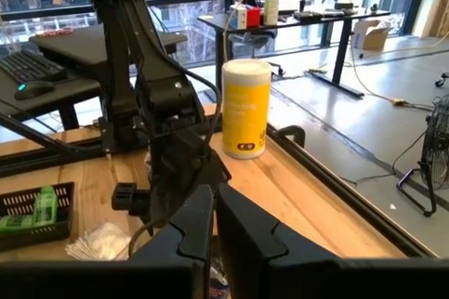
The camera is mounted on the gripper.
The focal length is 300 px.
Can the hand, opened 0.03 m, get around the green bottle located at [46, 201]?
no
